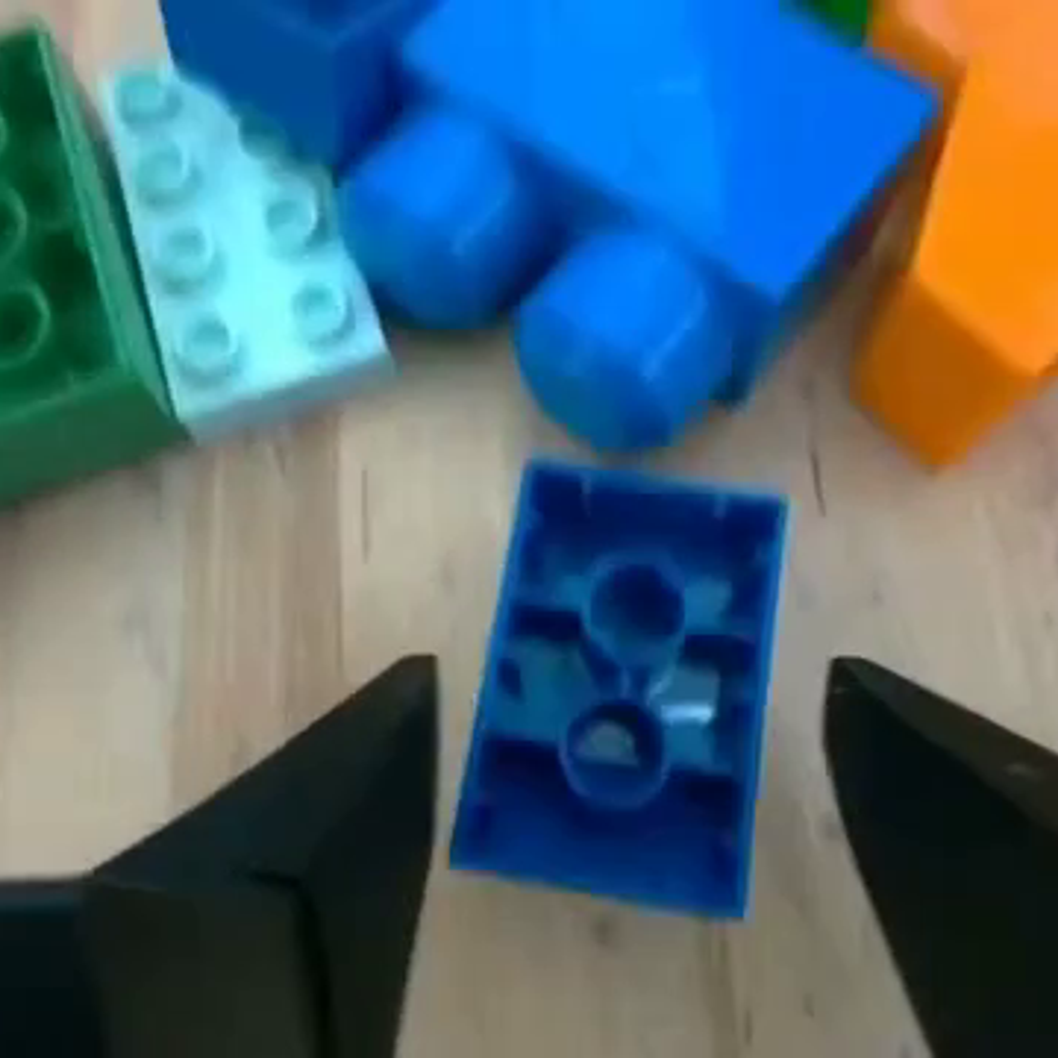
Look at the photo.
Would a robot that believes the small blue brick at (618, 683) is further left than the pale teal brick at (236, 236) in this view be mistaken? Yes.
Trimming the picture strip by strip from its top, does the pale teal brick at (236, 236) survive longer than the small blue brick at (618, 683)? No.
In standard image coordinates, where y grows downward, which of the pale teal brick at (236, 236) or the small blue brick at (618, 683) has the smaller y value? The pale teal brick.
To make the small blue brick at (618, 683) bump the pale teal brick at (236, 236) by a sideways shove, should the shove go leftward or rightward, as the camera sees it? Leftward.
